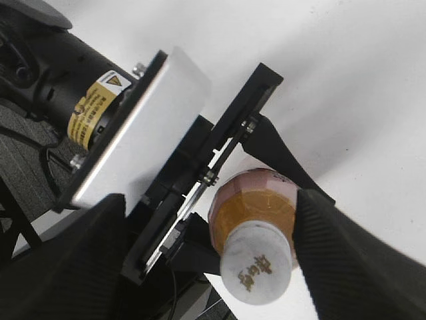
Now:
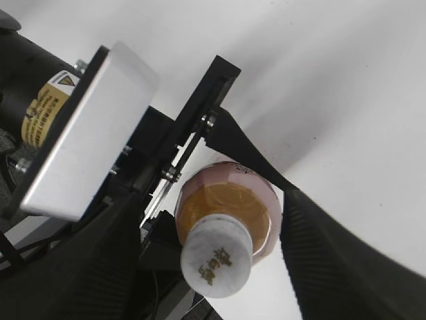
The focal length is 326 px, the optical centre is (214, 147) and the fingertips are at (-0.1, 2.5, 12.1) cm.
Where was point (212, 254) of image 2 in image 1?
[252, 261]
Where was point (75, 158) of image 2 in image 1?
[127, 157]
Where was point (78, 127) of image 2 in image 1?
[133, 128]
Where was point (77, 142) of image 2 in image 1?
[131, 142]
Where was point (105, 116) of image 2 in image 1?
[159, 119]
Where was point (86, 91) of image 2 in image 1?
[144, 94]
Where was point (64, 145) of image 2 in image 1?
[119, 144]
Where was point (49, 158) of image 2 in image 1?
[104, 156]
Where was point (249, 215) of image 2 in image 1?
[286, 223]
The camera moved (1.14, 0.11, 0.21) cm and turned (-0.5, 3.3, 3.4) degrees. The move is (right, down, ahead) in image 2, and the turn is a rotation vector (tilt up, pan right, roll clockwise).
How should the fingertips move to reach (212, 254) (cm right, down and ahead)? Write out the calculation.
Match in image 1: (252, 261)
Lens distortion: small
Corrected for the turn = (252, 261) rotated by (0.5, -3.3, -3.4) degrees = (240, 255)
Shift in x = 240 - 212 = 28 px
Pixels from centre = 240 - 214 = 26 px
Depth = (focal length × move right - pixels from centre × move ahead) / shift = (326 × 1.14 - 26 × 0.21) / 28 = (371.64 - 5.46) / 28 = 366.18 / 28 = 13.1 cm
Right of the camera = (x - centre x) × depth / focal length = (212 - 214) × 13.1 / 326 = -0.1 cm
Down from the camera = (y - centre y) × depth / focal length = (254 - 147) × 13.1 / 326 = 4.3 cm
Offset = (right, down, depth) - fingertips = (-0.1, 4.3, 13.1) - (-0.1, 2.5, 12.1) = (0.0, 1.8, 1.0) cm
If I closed now, would that point be between the fingertips? no
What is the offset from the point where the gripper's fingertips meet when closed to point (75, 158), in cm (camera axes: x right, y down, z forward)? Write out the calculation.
Match in image 1: (127, 157)
Lens distortion: small
Corrected for the turn = (127, 157) rotated by (0.5, -3.3, -3.4) degrees = (107, 160)
Shift in x = 107 - 75 = 32 px
Pixels from centre = 107 - 214 = -107 px
Depth = (focal length × move right - pixels from centre × move ahead) / shift = (326 × 1.14 - (-107) × 0.21) / 32 = (371.64 - (-22.47)) / 32 = 394.11 / 32 = 12.3 cm
Right of the camera = (x - centre x) × depth / focal length = (75 - 214) × 12.3 / 326 = -5.2 cm
Down from the camera = (y - centre y) × depth / focal length = (158 - 147) × 12.3 / 326 = 0.4 cm
Offset = (right, down, depth) - fingertips = (-5.2, 0.4, 12.3) - (-0.1, 2.5, 12.1) = (-5.1, -2.1, 0.2) cm
If I closed now, would that point be between the fingertips? no
